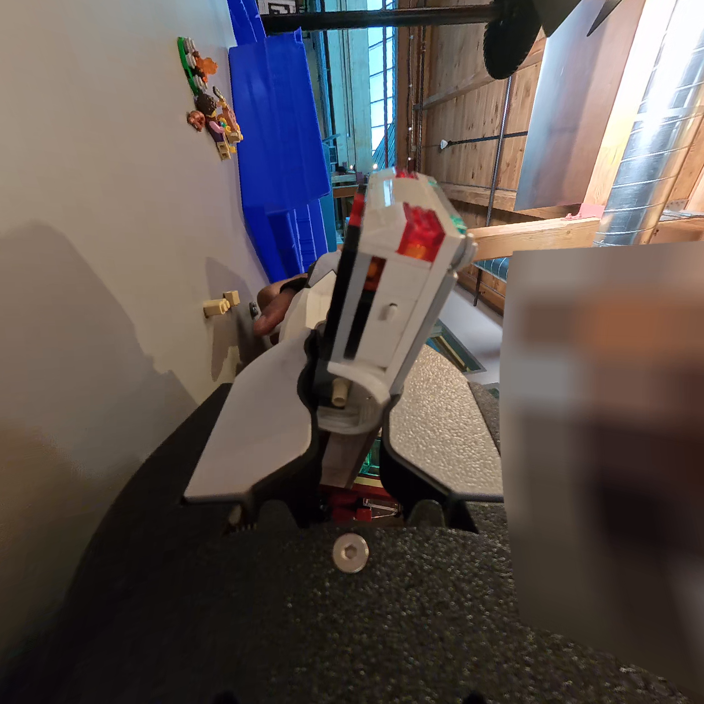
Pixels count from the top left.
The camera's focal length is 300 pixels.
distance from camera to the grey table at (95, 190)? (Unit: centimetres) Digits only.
10.1
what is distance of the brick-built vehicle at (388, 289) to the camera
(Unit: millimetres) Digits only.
64
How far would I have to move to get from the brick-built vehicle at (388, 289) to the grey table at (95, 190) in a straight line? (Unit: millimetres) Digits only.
111
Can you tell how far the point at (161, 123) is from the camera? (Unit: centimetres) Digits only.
16.1
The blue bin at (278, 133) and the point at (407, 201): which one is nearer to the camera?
point at (407, 201)
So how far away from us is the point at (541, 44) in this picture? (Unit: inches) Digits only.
103.0
